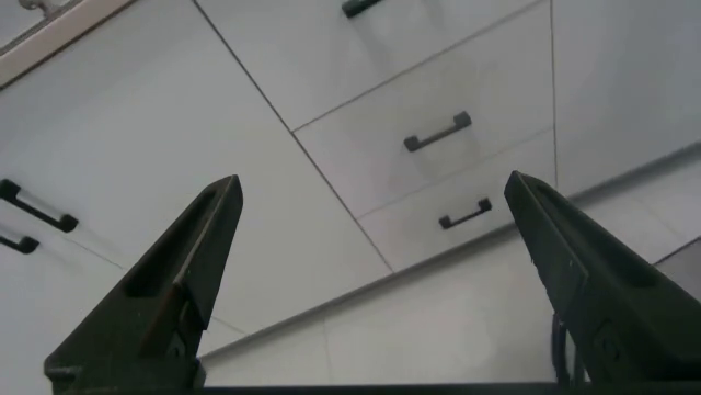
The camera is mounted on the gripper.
### Need the farther of the cabinets at (131, 132) and the point at (586, 339) from the camera.
The cabinets at (131, 132).

### camera distance: the point at (367, 319) less than the point at (153, 309)?
Nope.

### How far back from the lens is the point at (477, 293)? (Unit: inches)
32.9in.

### Tell me how far into the scene the point at (20, 329) sits, measured from the camera. (Unit: inches)
27.2in.

### Camera-to-point at (486, 289) range? (Unit: inches)
32.7in.

